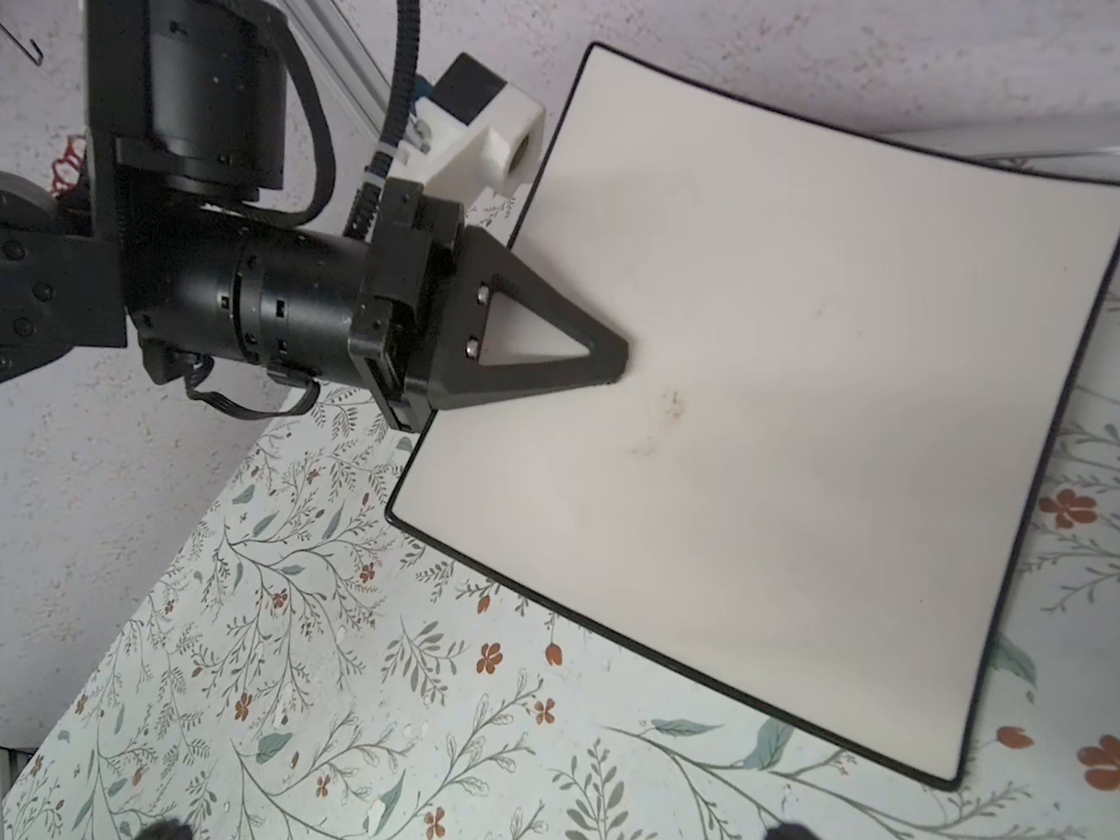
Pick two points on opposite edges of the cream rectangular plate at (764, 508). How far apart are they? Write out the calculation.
True span ≈ 21.5 cm
Opposite edges: (666, 665), (832, 128)
Span in pixels = √((832 - 666)² + (665 - 128)²) = 562 px
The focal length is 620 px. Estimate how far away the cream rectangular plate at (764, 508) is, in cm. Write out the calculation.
Distance = focal length · true span / span in pixels = 620 · 21.5 / 562 = 23.7 cm
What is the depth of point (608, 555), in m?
0.25
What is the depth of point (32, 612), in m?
0.62
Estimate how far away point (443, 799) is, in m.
0.31
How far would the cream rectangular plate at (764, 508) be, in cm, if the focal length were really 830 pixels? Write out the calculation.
Distance = focal length · true span / span in pixels = 830 · 21.5 / 562 = 31.8 cm
